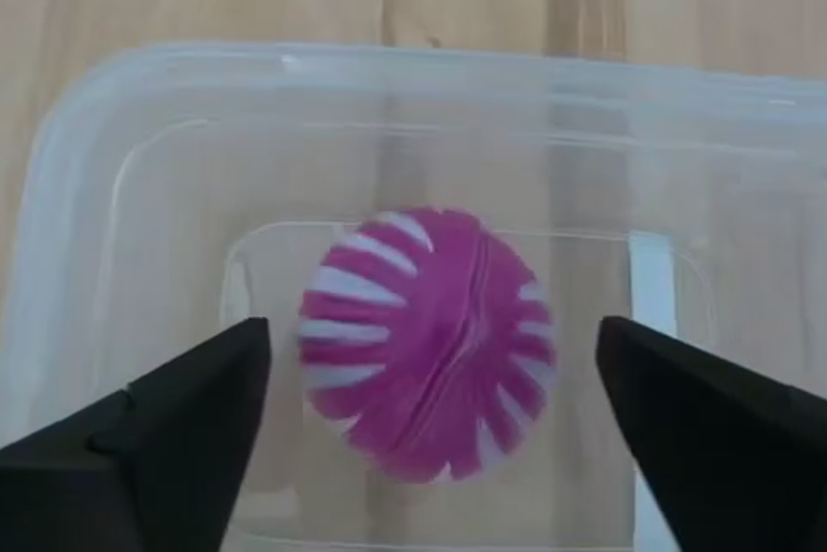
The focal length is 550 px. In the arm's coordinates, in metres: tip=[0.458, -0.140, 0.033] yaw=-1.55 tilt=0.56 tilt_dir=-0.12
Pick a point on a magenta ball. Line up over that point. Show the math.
Magenta ball: pixel (426, 363)
Going straight down, the gripper lands at: (440, 346)
Gap right in the image: about -0.003 m
Gap up in the image: about -0.004 m
Image right, in the arm's axes = (cos(yaw), sin(yaw)) = (cos(-1.55), sin(-1.55)) = (0.021, -1.000)
Image up, in the arm's axes = (-sin(yaw), cos(yaw)) = (1.000, 0.021)
Move = gap right * image right + gap up * image up = -0.003 * (0.021, -1.000) + (-0.004) * (1.000, 0.021) = (-0.004, 0.003) m
Goal = tip + move = (0.458, -0.140) + (-0.004, 0.003) = (0.454, -0.137) m
Distance to move = sqrt((-0.004)^2 + 0.003^2) = 0.005 m
Lined up before the move (within 0.02 m)? 0.005 < 0.02, so yes
